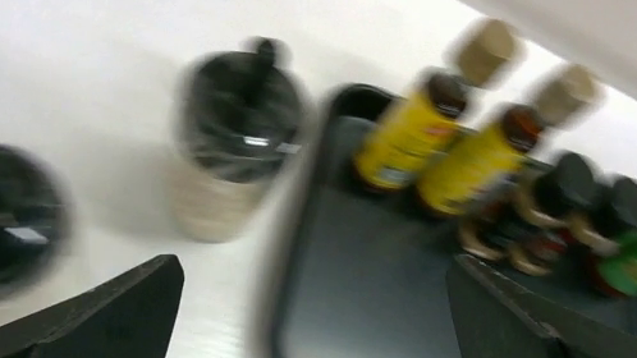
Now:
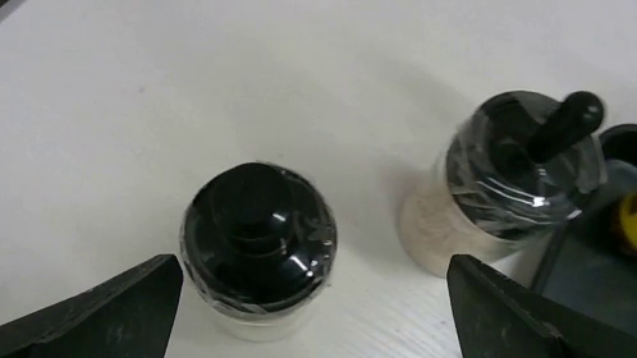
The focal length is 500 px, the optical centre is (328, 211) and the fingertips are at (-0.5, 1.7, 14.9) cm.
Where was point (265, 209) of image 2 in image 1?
out of view
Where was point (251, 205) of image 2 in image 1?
out of view
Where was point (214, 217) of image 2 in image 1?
out of view
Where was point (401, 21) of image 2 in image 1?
[134, 11]
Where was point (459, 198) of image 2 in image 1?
[195, 154]
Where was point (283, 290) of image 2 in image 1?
[4, 258]
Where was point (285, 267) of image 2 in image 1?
[2, 237]
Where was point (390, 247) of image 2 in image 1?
[157, 224]
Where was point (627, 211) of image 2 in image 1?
[356, 152]
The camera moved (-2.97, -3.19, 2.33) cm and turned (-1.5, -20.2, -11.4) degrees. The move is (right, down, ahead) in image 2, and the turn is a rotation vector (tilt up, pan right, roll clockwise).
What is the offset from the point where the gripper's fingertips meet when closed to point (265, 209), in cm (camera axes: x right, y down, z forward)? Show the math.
Match in image 1: out of view, so can't triangulate
Estimated depth ≈ 15.2 cm
Right of the camera = (x − centre x) × depth / focal length = (265 − 328) × 15.2 / 500 = -1.9 cm
Down from the camera = (y − centre y) × depth / focal length = (209 − 211) × 15.2 / 500 = -0.1 cm
Offset = (right, down, depth) − fingertips = (-1.9, -0.1, 15.2) − (-0.5, 1.7, 14.9) = (-1.4, -1.8, 0.3) cm
Between the fingers? maybe
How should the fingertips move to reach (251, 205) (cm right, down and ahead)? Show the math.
Match in image 1: out of view, so can't triangulate
Estimated depth ≈ 15.2 cm
Right of the camera = (x − centre x) × depth / focal length = (251 − 328) × 15.2 / 500 = -2.3 cm
Down from the camera = (y − centre y) × depth / focal length = (205 − 211) × 15.2 / 500 = -0.2 cm
Offset = (right, down, depth) − fingertips = (-2.3, -0.2, 15.2) − (-0.5, 1.7, 14.9) = (-1.8, -1.9, 0.3) cm
Between the fingers? no
